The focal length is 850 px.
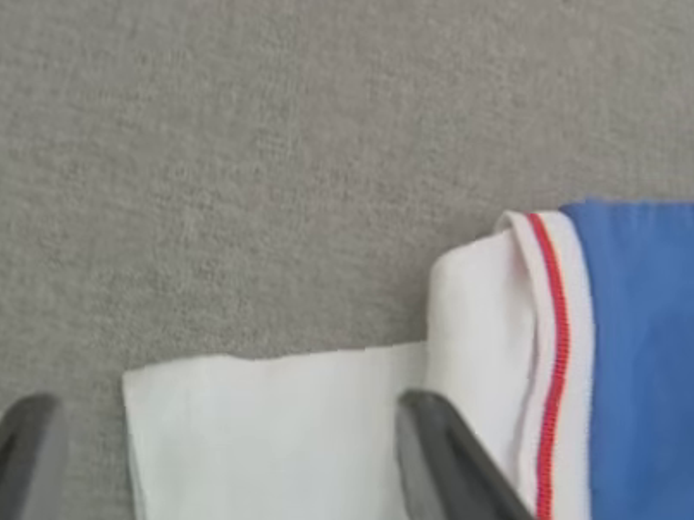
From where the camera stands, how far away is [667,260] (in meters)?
0.23

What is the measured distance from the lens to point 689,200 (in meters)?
0.25

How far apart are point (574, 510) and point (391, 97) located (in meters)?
0.11

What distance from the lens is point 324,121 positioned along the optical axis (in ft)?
0.70

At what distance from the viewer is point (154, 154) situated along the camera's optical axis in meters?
0.19

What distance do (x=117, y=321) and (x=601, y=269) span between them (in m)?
0.12

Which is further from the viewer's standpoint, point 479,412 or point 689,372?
point 689,372

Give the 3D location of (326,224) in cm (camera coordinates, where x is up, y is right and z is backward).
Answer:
(0.9, -0.5, -20.2)

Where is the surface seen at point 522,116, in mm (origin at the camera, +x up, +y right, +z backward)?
(38, 45, -240)

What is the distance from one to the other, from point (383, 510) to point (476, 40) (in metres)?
0.13

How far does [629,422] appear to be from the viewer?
20.8cm

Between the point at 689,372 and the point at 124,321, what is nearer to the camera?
the point at 124,321

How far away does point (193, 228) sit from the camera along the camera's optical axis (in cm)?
18.9

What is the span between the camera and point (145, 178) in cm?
18.9

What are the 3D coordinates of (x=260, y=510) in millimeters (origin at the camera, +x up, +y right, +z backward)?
(-51, -17, -167)

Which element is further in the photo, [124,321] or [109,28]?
[109,28]

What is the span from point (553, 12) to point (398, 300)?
10.9 cm

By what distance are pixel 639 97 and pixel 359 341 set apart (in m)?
0.12

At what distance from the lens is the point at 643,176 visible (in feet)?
0.81

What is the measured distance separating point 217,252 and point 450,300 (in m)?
0.05

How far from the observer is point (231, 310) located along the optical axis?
0.605 ft
